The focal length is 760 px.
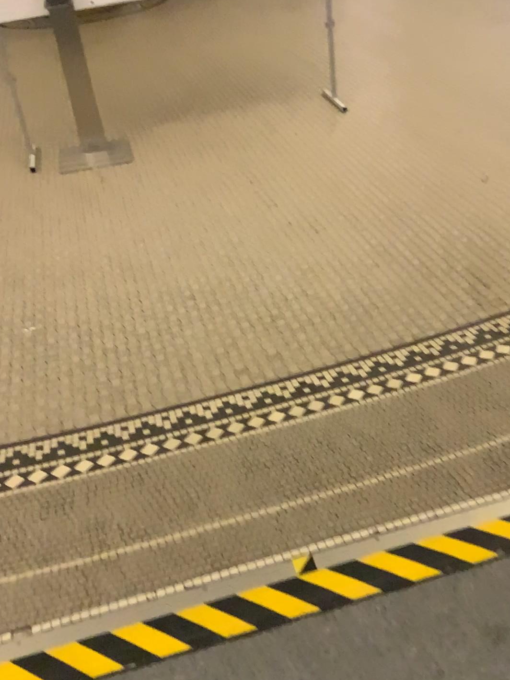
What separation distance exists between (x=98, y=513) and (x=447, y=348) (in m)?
1.18

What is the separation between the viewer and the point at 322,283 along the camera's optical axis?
112 inches

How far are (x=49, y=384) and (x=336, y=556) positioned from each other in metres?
1.19

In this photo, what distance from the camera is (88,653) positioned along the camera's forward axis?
1.62 meters

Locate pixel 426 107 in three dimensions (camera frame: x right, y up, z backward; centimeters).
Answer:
(101, 136, -445)

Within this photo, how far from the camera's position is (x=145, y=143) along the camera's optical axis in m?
4.54

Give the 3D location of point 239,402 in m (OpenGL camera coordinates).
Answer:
(-0.05, -0.19, -2.31)

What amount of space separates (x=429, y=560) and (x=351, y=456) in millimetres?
400

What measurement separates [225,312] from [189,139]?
2.09m

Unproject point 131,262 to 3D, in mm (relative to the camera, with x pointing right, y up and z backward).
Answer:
(-516, 326, -3185)

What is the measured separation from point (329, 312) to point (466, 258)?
618 mm

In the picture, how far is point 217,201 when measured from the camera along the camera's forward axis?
3.64 metres

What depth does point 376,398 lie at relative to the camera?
2244 mm

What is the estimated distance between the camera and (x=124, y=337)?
8.80 ft

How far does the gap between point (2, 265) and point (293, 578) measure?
2.15 meters

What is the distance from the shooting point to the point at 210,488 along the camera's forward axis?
6.59ft

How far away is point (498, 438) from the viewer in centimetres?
204

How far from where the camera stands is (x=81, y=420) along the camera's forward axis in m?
2.32
